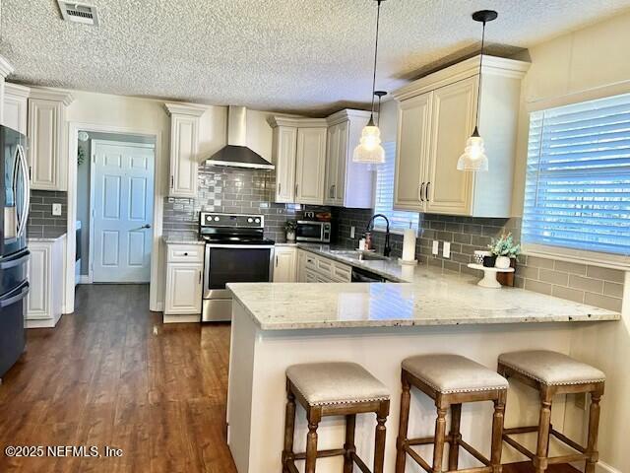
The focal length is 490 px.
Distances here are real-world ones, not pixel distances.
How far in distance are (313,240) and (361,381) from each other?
3.89 metres

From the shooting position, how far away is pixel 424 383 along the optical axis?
2.11m

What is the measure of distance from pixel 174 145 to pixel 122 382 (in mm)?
2679

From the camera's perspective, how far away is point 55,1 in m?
2.67

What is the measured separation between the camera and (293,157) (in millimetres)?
5555

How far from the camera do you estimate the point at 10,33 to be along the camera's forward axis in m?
3.20

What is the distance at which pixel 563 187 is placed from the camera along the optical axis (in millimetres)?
2725

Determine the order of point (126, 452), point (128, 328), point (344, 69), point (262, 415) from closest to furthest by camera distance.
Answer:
1. point (262, 415)
2. point (126, 452)
3. point (344, 69)
4. point (128, 328)

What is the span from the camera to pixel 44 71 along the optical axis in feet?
13.8

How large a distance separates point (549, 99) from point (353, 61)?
1.37 metres

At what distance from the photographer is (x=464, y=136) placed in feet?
10.1

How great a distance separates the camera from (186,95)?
4.92 m

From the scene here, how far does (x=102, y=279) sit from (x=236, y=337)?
5424mm

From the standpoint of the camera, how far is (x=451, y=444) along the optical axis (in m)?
2.40

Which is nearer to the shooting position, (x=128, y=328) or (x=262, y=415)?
(x=262, y=415)

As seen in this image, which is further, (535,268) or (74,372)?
(74,372)

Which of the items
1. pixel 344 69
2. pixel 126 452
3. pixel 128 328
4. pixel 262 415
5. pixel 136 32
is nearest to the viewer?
pixel 262 415

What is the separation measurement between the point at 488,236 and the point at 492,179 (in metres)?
0.44

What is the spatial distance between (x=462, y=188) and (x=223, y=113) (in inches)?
128

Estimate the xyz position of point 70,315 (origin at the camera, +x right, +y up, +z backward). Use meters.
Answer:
(-2.61, -0.85, -5.21)

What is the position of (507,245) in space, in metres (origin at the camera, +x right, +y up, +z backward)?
(1.17, -0.06, -2.97)

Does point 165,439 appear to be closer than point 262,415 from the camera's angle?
No

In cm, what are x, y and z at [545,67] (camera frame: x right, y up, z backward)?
(137, 100, -290)
